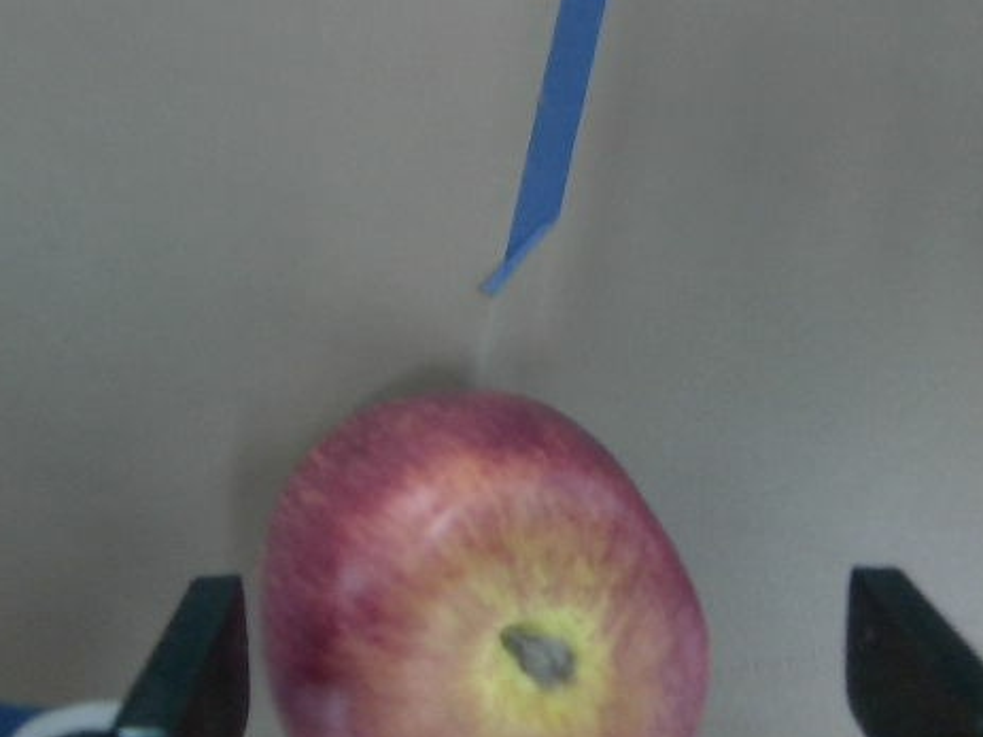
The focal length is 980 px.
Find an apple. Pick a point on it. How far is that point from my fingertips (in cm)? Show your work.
Where the fingertips would meet: at (540, 595), depth ≈ 16.0 cm
Apple: at (480, 578), depth ≈ 14.4 cm
Forward = object depth − fingertip depth = 14.4 − 16.0 = -1.6 cm
Right of the fingertips ≈ -1.0 cm
Down from the fingertips ≈ -0.8 cm
Total distance = √(forward² + right² + down²) = √((-1.6)² + (-1.0)² + (-0.8)²) = 2.0 cm
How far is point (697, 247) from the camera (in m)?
0.217
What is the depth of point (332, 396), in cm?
20.1
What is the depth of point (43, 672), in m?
0.191
